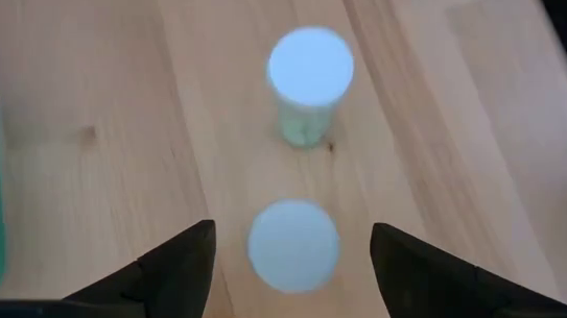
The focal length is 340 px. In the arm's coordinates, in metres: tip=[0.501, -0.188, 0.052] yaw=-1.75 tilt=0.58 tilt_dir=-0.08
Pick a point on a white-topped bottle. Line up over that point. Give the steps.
White-topped bottle: pixel (310, 62)
Spot straight below the gripper: (295, 239)
Gap right in the picture ≈ 0.006 m
Gap up in the picture ≈ 0.054 m
Picture right, in the arm's axes = (cos(yaw), sin(yaw)) = (cos(-1.75), sin(-1.75)) = (-0.178, -0.984)
Picture up, in the arm's axes = (-sin(yaw), cos(yaw)) = (0.984, -0.178)
Move = gap right × picture right + gap up × picture up = 0.006 × (-0.178, -0.984) + 0.054 × (0.984, -0.178) = (0.052, -0.016) m
Target = tip + move = (0.501, -0.188) + (0.052, -0.016) = (0.553, -0.204) m
Length of the move = √(0.052² + (-0.016)²) = 0.054 m
Lined up to begin with (within 0.02 m)? 0.054 ≥ 0.02, so no
